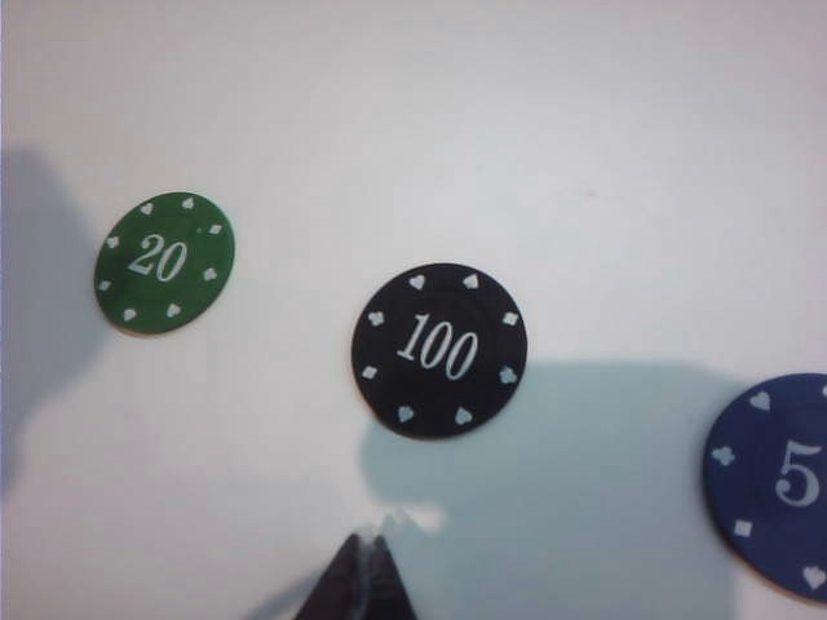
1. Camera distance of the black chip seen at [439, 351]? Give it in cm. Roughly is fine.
13
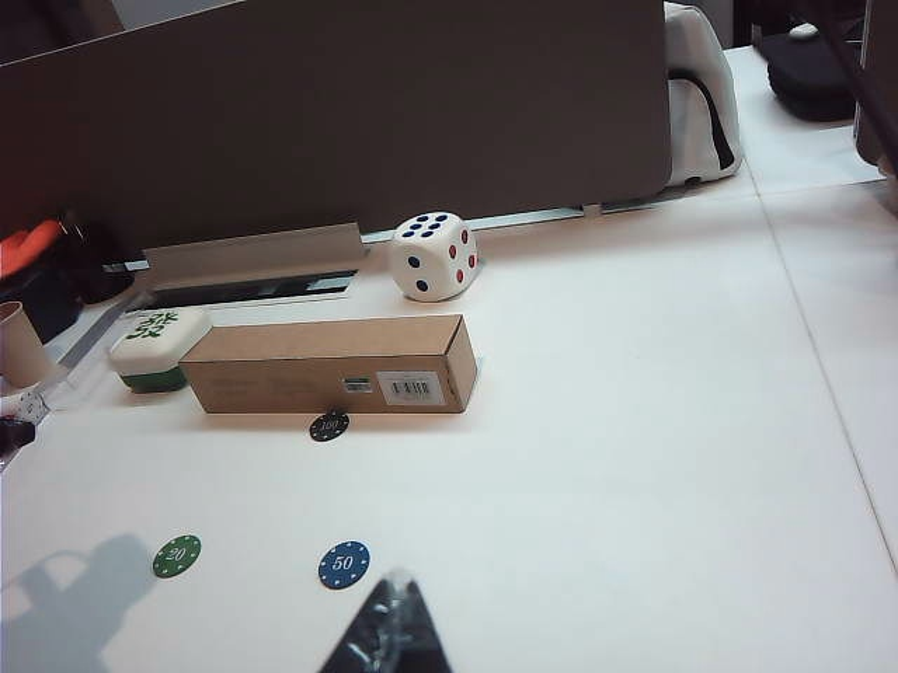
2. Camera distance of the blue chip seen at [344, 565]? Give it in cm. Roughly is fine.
47
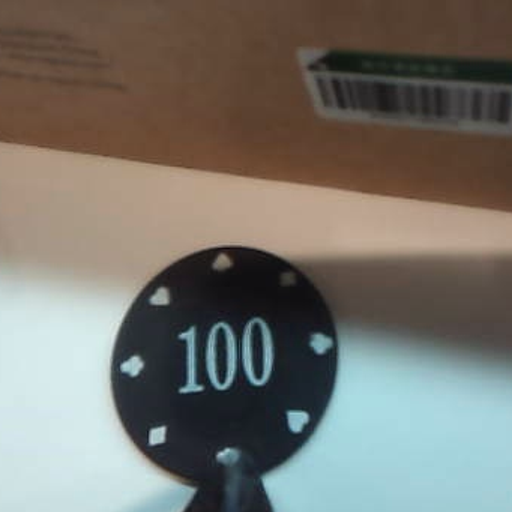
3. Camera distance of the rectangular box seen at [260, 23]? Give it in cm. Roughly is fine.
8
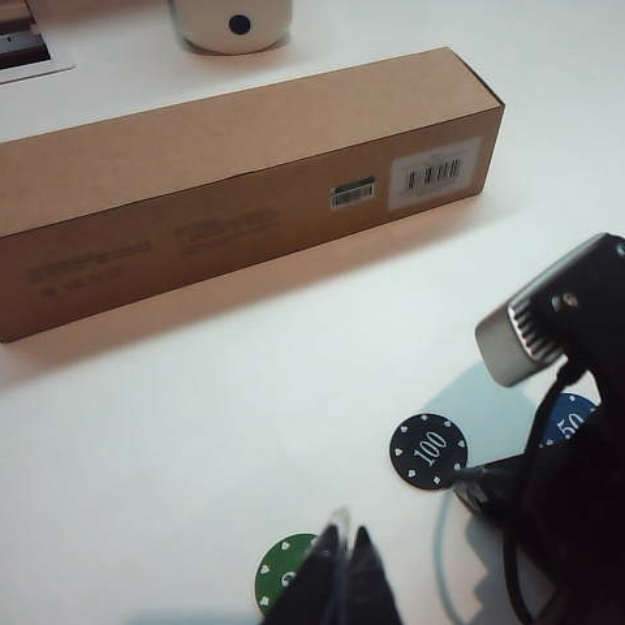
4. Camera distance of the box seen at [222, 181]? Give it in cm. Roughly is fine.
29
